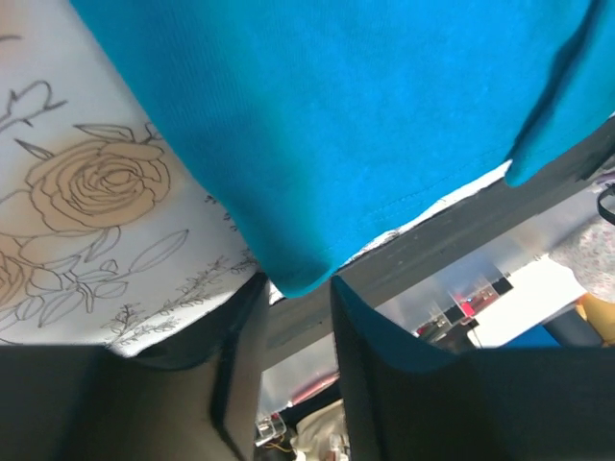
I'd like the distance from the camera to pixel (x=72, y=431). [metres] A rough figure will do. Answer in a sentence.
The camera sees pixel (x=72, y=431) at a depth of 0.03 m.

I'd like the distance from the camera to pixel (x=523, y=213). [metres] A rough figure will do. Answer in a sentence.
The camera sees pixel (x=523, y=213) at a depth of 0.30 m.

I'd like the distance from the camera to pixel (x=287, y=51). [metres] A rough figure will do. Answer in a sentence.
The camera sees pixel (x=287, y=51) at a depth of 0.07 m.

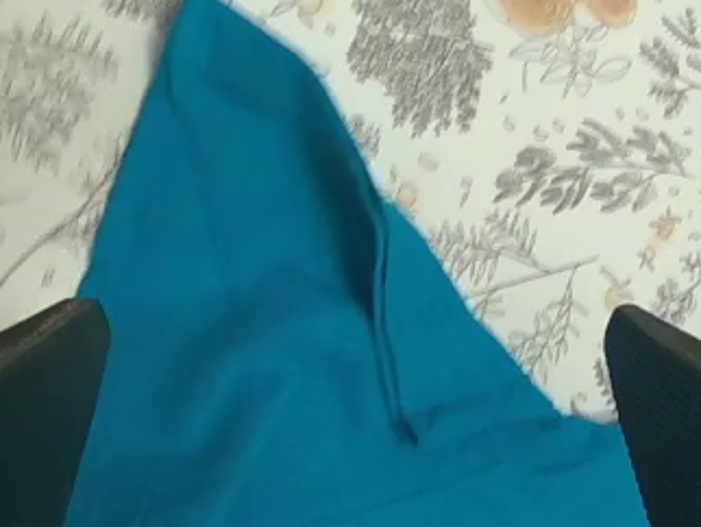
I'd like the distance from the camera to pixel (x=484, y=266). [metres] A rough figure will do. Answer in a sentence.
The camera sees pixel (x=484, y=266) at a depth of 0.31 m.

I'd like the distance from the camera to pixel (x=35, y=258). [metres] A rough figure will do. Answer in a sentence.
The camera sees pixel (x=35, y=258) at a depth of 0.23 m.

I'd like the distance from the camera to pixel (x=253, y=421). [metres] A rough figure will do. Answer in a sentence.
The camera sees pixel (x=253, y=421) at a depth of 0.25 m.

